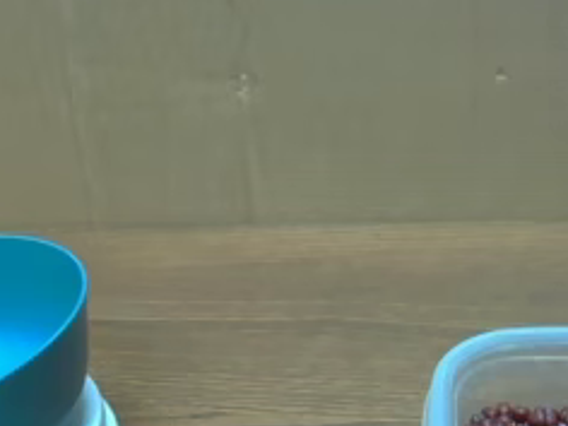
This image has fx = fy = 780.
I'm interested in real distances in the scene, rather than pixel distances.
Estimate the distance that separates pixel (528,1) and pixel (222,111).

236 millimetres

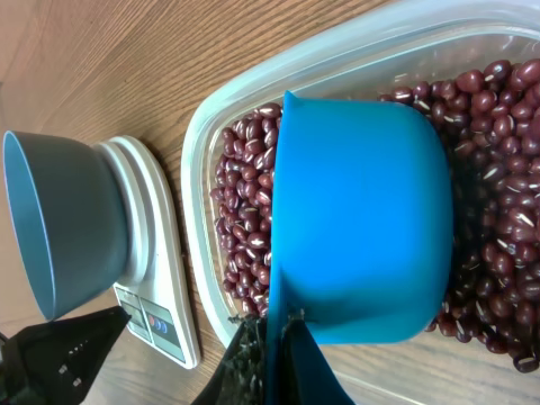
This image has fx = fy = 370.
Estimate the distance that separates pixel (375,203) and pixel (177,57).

253 millimetres

